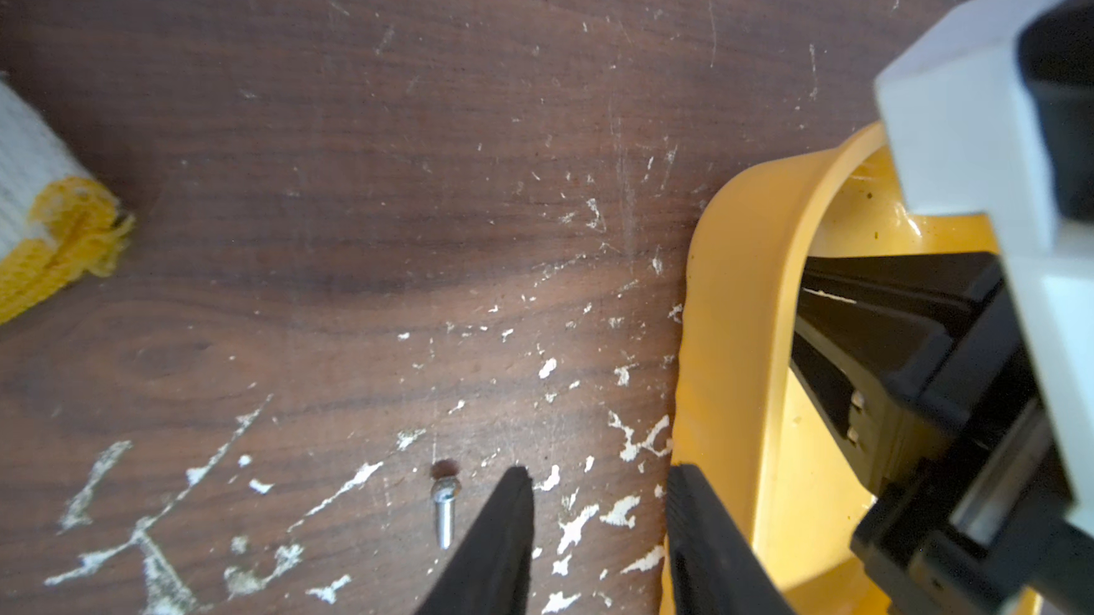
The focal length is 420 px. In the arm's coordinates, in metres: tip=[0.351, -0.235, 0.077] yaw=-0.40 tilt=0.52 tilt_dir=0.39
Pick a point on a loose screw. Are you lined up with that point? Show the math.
Loose screw: at (446, 512)
Spot straight below the gripper: (529, 378)
Gap right in the image ≈ -0.030 m
Gap up in the image ≈ -0.042 m
Image right, in the arm's axes = (cos(yaw), sin(yaw)) = (cos(-0.40), sin(-0.40)) = (0.921, -0.389)
Image up, in the arm's axes = (-sin(yaw), cos(yaw)) = (0.389, 0.921)
Move = gap right * image right + gap up * image up = -0.030 * (0.921, -0.389) + (-0.042) * (0.389, 0.921) = (-0.044, -0.027) m
New position = tip + move = (0.351, -0.235) + (-0.044, -0.027) = (0.307, -0.262) m
Distance to move = sqrt((-0.044)^2 + (-0.027)^2) = 0.052 m
Lined up (within 0.02 m)? 0.052 >= 0.02, so no
